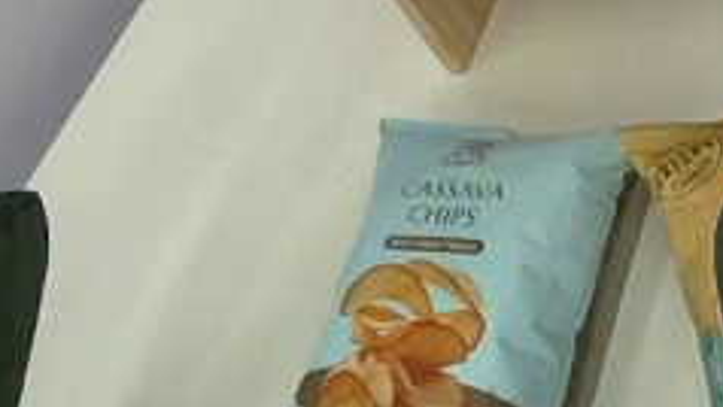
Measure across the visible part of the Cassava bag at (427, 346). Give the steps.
Real size ≈ 14.6 cm
Edges: (325, 324), (595, 383)
Size in pixels = √((595 − 325)² + (383 − 324)²) = 276 px
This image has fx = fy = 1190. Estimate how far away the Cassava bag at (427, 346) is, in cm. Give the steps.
Depth = focal length × real size ÷ size in pixels = 1190 × 14.6 ÷ 276 = 62.9 cm
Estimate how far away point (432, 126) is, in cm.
73.7
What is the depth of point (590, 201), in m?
0.63
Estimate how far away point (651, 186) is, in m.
0.61
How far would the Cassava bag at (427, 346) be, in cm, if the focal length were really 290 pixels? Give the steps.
Depth = focal length × real size ÷ size in pixels = 290 × 14.6 ÷ 276 = 15.3 cm
